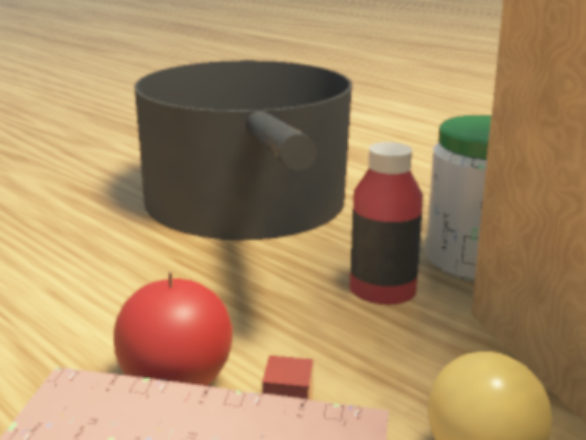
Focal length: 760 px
Report the depth difference of the pot located at (222, 157) with respect to the ball located at (489, 414).
=> Approximately 24.9cm
Report the depth difference of the spot at pixel (161, 173) with respect to the bottle located at (387, 228).
=> Approximately 12.2cm
Report the depth difference of the spot at pixel (189, 79) with respect to the spot at pixel (173, 431).
=> Approximately 39.0cm
I want to know how far the pot located at (222, 157) is from the bottle located at (387, 228).
=> Approximately 16.1cm
Distance from the ball located at (489, 414) to the spot at pixel (549, 373)?
=> Approximately 11.4cm
